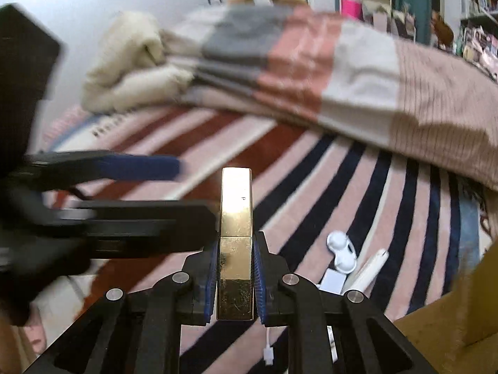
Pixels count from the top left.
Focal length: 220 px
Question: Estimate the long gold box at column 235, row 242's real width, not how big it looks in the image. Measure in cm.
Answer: 1.6

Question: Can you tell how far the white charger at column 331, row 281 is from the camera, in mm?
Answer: 219

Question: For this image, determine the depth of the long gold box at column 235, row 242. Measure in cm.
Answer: 10.3

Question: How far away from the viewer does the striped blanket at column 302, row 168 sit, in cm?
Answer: 37.4

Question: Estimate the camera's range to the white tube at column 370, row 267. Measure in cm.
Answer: 20.2

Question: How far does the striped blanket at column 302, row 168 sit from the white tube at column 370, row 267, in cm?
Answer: 21.7

